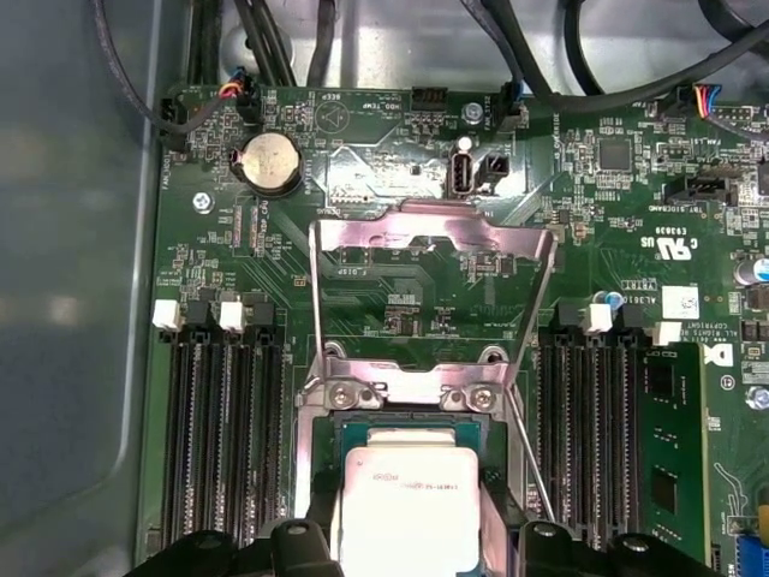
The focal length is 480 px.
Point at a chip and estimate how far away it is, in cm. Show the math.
Location: (613, 150)
Edges: (598, 155), (630, 155)
Size in pixels = 630 - 598 = 32 px
True size ≈ 1.1 cm
Distance from the camera = focal length * true size / size in pixels = 480 * 1.1 / 32 = 16.5 cm
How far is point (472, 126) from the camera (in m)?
0.171
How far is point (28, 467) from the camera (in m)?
0.111
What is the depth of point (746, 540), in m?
0.156
